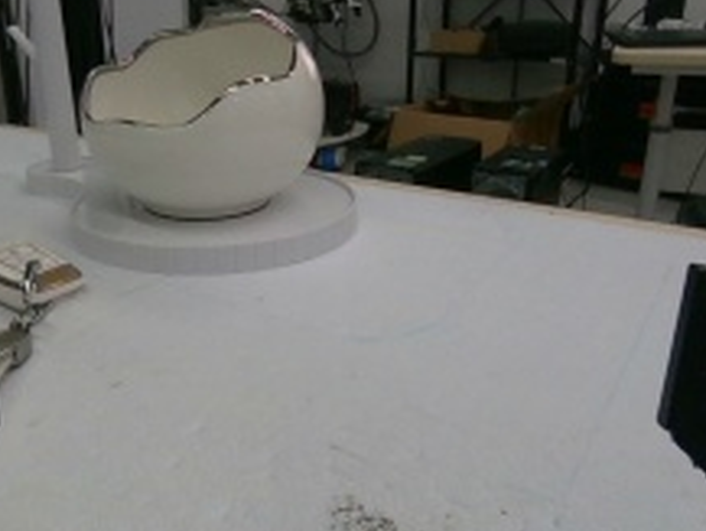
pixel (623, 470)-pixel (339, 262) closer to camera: pixel (623, 470)
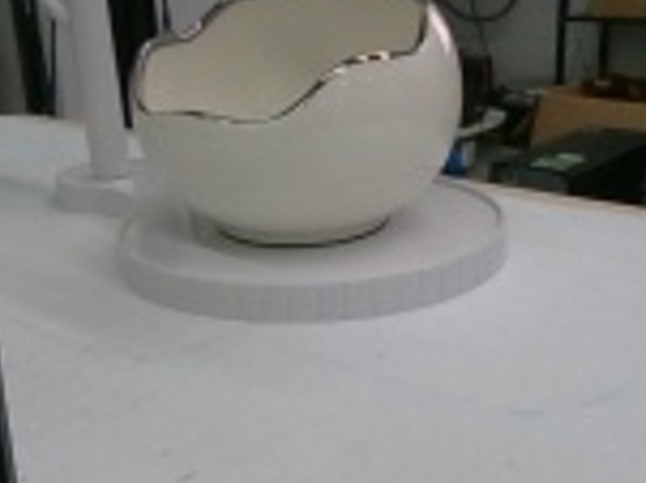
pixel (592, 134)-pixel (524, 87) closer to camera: pixel (592, 134)
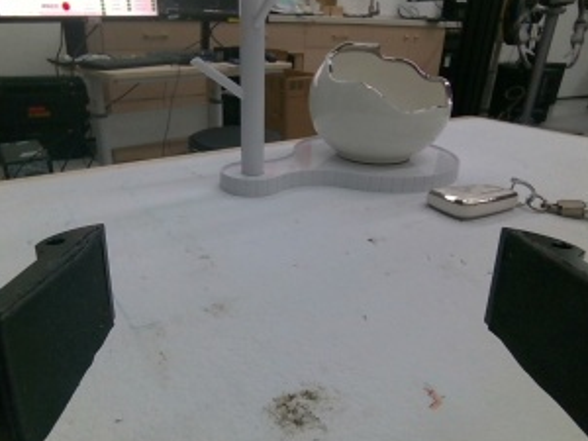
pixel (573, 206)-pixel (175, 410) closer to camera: pixel (175, 410)
